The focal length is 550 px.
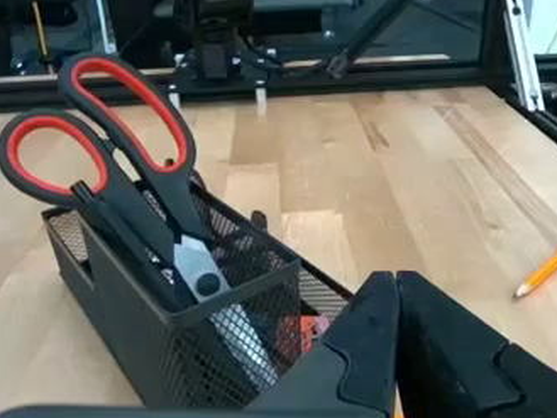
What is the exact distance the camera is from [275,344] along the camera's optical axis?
220 millimetres

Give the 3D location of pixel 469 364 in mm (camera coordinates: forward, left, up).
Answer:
(66, -24, -19)

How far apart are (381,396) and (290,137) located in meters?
0.539

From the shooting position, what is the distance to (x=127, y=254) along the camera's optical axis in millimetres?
237

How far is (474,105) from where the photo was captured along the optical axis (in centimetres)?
65.0

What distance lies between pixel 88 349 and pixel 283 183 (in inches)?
9.05

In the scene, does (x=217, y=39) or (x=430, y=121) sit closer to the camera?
(x=430, y=121)

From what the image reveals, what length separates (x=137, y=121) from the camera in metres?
0.666

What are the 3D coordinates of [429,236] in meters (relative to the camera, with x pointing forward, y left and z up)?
(0.400, -0.113, -0.020)

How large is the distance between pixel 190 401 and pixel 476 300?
0.199 meters

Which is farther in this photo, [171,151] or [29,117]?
[171,151]

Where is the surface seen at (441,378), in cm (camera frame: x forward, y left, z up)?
(6.9, -2.1, -2.2)

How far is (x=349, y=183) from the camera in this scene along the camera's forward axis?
485 millimetres

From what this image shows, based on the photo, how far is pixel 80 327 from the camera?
1.109 feet

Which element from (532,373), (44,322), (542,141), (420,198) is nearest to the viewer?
(532,373)

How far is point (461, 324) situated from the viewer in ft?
0.255

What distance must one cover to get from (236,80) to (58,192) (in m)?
0.500

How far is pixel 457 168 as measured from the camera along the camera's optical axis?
0.501m

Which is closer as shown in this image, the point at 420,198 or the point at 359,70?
the point at 420,198

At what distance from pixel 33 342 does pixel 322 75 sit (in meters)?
0.503

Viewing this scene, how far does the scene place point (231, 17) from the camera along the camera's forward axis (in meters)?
0.668

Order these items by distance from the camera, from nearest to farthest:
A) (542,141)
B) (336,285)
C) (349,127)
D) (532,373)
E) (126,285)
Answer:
(532,373), (126,285), (336,285), (542,141), (349,127)

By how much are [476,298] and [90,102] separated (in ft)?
0.807
